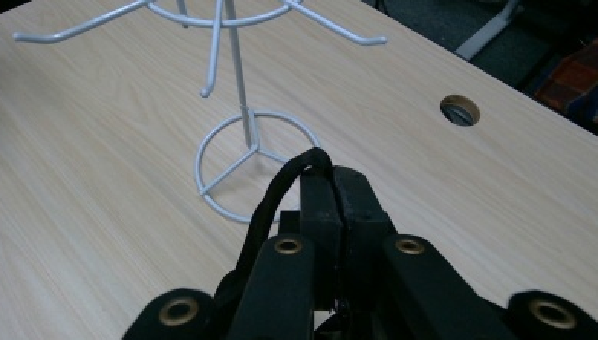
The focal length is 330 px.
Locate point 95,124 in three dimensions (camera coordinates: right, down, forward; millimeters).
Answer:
(-230, -51, 376)

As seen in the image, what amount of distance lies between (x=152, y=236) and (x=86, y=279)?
64 millimetres

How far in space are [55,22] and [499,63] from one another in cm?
144.7

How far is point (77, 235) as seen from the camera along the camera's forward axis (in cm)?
31.3

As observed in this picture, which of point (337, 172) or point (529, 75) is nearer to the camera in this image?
point (337, 172)

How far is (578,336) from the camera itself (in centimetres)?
5.1

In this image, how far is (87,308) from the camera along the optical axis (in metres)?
0.282

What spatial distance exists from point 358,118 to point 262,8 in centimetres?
23.6

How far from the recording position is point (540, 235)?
13.17 inches

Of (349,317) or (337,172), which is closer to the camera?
(349,317)

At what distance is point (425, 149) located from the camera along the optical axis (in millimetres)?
379

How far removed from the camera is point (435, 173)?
1.193ft

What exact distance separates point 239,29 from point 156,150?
0.698ft

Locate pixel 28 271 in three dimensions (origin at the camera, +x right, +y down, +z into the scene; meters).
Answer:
(-0.242, 0.091, 0.295)

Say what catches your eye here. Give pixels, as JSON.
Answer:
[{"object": "strap", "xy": [283, 190]}]

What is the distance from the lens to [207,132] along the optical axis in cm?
37.5

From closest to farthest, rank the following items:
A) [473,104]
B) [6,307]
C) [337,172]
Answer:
[337,172] < [6,307] < [473,104]

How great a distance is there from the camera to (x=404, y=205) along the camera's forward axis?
13.50 inches
